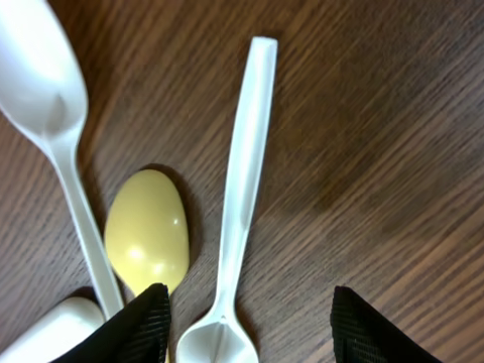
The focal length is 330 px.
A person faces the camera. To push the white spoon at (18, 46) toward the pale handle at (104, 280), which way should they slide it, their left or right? left
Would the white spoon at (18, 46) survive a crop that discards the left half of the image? no
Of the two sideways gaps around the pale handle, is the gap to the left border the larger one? no
